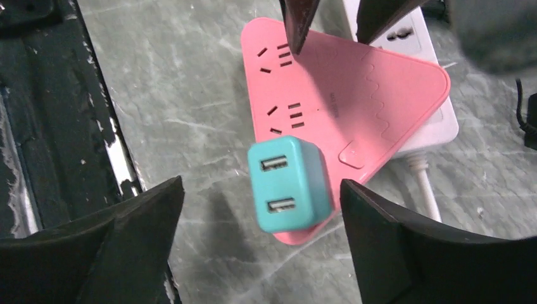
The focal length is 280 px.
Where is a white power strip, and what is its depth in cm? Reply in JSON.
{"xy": [437, 133], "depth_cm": 17.3}
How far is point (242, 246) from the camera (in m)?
0.185
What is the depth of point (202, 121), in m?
0.202
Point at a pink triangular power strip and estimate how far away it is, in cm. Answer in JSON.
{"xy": [349, 95], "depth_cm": 16.3}
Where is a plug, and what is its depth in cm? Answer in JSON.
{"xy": [285, 163], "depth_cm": 12.0}
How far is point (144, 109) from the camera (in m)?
0.199
